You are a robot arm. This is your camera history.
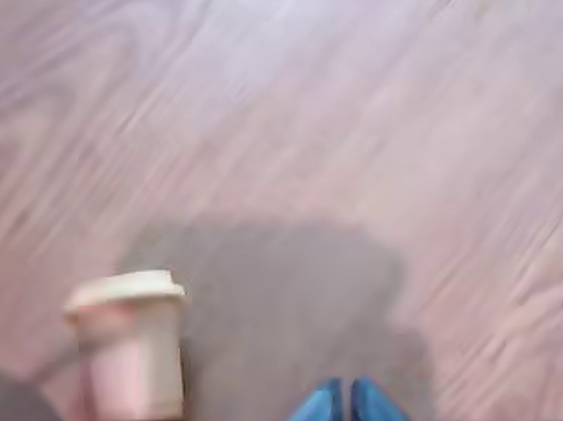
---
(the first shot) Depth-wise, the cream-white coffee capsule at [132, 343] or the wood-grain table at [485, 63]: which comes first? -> The cream-white coffee capsule is the nearer one.
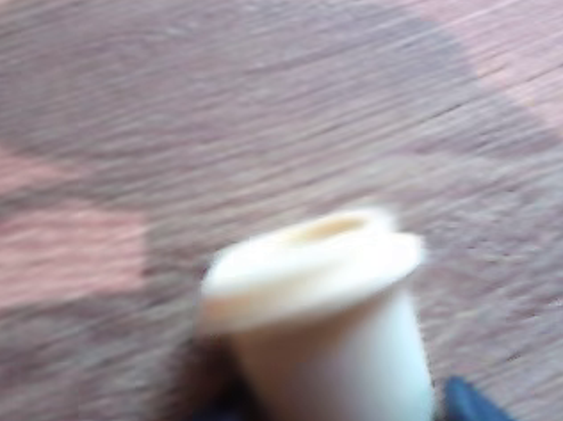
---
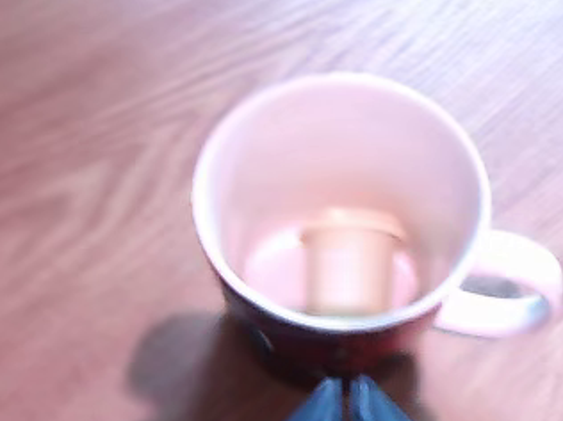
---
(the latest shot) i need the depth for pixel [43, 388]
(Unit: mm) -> 277 millimetres from the camera.
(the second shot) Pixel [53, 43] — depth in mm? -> Roughly 147 millimetres from the viewpoint.
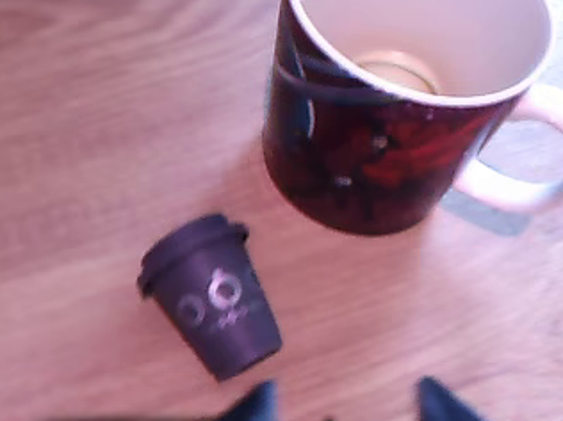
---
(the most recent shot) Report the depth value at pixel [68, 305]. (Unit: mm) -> I'd say 250 millimetres.
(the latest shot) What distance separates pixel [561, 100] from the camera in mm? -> I'd estimate 240 millimetres.
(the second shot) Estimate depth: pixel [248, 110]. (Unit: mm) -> Pixel [248, 110] sits about 153 millimetres away.
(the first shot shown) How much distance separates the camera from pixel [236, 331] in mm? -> Its depth is about 270 millimetres.
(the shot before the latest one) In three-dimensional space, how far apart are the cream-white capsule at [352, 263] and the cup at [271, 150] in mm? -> About 51 millimetres, straight-line.
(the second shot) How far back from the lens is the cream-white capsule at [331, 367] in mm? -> Its depth is about 114 millimetres.
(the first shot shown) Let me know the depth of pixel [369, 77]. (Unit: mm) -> Its depth is about 318 millimetres.
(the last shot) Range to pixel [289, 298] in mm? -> Somewhere near 265 millimetres.
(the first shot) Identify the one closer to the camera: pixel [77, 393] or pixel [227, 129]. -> Pretty sure it's pixel [77, 393].
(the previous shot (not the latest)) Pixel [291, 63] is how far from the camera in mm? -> 347 millimetres, roughly.
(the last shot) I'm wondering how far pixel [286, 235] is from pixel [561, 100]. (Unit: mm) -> That's roughly 100 millimetres.
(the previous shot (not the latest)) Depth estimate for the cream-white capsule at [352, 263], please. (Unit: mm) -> Its depth is about 277 millimetres.
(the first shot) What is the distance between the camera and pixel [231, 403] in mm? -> Looks like 259 millimetres.
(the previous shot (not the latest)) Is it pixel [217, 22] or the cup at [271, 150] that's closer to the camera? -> The cup at [271, 150] is nearer the lens.
